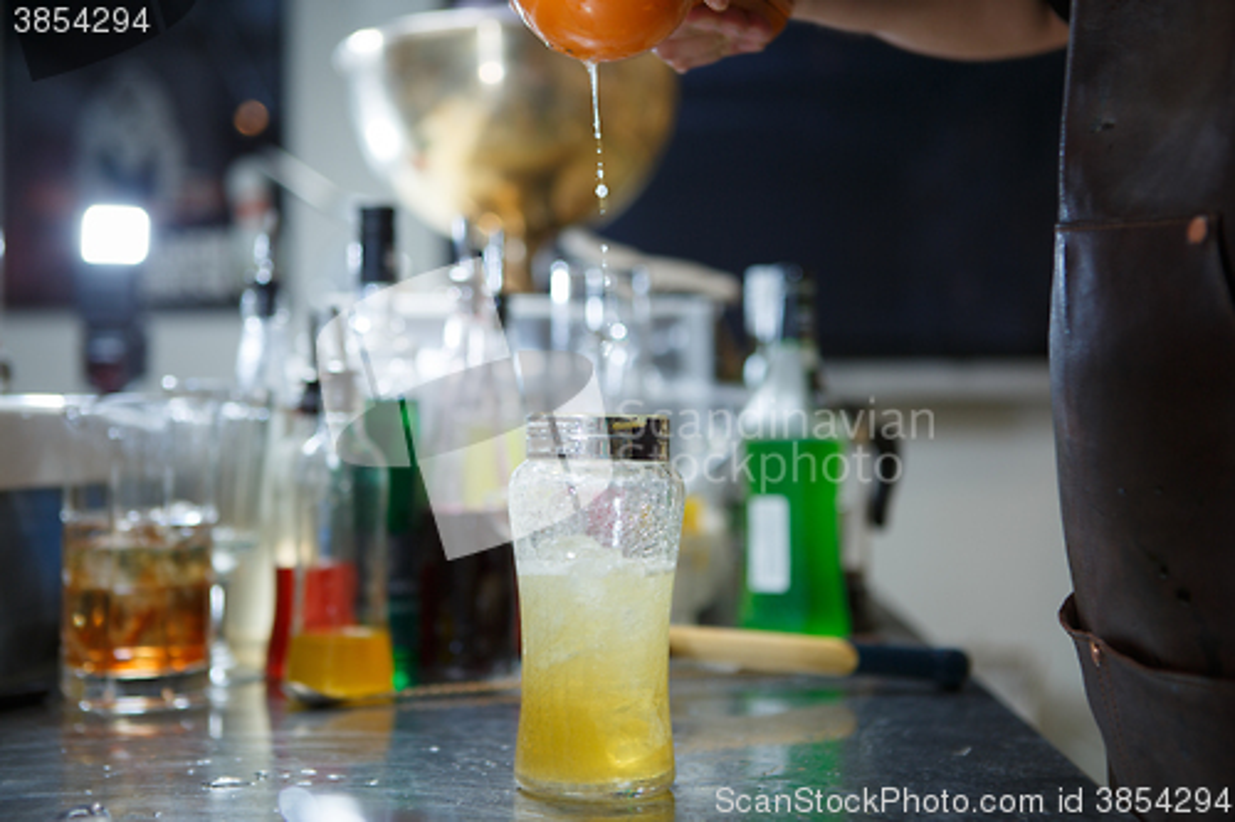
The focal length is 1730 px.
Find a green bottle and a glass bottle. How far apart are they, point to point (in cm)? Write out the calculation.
Green bottle: pixel (789, 480), depth ≈ 125.8 cm
Glass bottle: pixel (391, 423), depth ≈ 109.0 cm
Gap in the image plane ≈ 27.0 cm
Depth gap = 125.8 - 109.0 = 16.8 cm
Distance = √(gap in the image plane² + depth gap²) = √(27.0² + 16.8²) = 31.8 cm
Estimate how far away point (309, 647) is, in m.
1.04
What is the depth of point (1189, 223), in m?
0.76
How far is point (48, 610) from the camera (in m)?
1.08
